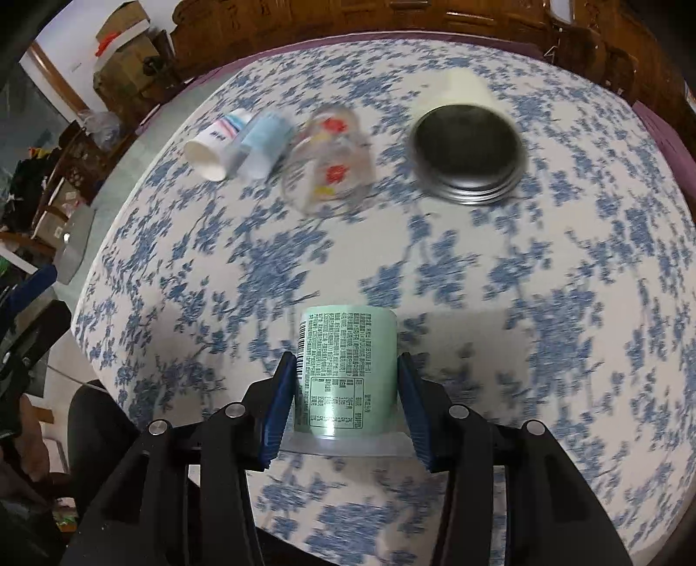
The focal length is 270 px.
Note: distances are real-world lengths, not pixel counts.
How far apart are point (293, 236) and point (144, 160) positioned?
557mm

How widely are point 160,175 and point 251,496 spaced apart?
0.489m

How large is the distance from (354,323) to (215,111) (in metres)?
0.548

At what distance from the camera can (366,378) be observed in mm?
103

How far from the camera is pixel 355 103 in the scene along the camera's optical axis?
286mm

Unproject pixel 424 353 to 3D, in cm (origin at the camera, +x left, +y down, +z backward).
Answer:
(-5.0, 3.8, -16.5)

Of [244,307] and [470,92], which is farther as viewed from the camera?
[244,307]

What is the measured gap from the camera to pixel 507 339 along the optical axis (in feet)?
0.503

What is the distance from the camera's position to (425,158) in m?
0.184

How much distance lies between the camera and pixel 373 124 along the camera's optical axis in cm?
25.9

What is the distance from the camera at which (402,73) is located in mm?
303

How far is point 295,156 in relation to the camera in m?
0.184

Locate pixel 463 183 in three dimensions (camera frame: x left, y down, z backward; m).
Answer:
(-0.096, -0.091, -0.192)

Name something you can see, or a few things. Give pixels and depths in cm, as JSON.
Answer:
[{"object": "pale green printed cup", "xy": [346, 370], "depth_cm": 10.3}]

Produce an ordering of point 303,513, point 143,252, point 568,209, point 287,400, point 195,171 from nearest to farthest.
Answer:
point 287,400 < point 303,513 < point 568,209 < point 143,252 < point 195,171

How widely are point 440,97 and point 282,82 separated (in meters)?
0.406

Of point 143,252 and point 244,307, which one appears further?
point 143,252

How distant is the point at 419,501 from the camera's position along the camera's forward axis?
5.06 inches
